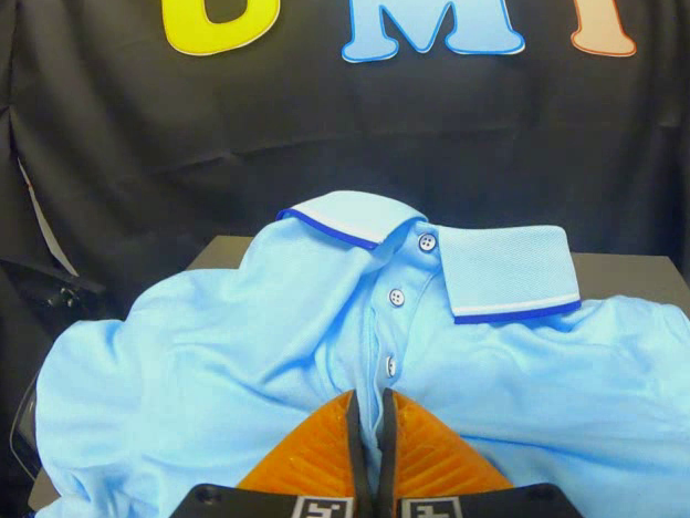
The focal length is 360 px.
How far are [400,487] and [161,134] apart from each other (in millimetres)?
863

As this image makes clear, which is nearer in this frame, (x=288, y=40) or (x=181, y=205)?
(x=288, y=40)

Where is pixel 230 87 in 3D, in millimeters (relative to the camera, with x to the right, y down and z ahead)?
(-256, -414, 652)

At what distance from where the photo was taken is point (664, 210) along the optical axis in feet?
1.81

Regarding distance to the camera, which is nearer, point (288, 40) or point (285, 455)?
point (285, 455)

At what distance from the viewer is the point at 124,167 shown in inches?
28.68

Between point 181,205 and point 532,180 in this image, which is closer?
point 532,180

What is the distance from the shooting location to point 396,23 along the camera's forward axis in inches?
20.71

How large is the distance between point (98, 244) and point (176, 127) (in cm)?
44.1

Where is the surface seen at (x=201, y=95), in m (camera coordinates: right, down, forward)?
(-0.326, -0.405, 0.661)

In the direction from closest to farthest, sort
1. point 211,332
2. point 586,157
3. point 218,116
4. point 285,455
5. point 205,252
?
point 285,455
point 211,332
point 205,252
point 586,157
point 218,116

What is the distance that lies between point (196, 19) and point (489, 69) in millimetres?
636

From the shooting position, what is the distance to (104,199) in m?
0.76

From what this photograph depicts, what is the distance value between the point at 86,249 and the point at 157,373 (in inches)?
36.64

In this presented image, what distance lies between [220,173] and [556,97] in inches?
28.92

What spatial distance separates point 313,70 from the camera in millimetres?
619

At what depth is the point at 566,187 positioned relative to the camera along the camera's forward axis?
624 mm

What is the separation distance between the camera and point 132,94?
24.99 inches

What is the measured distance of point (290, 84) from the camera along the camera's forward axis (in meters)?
0.64

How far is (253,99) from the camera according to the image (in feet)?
2.18

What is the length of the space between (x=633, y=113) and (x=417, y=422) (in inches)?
30.72

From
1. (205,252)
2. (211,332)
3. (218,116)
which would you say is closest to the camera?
(211,332)

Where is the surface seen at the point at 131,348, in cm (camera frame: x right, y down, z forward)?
(-13.1, 6.2, 18.0)
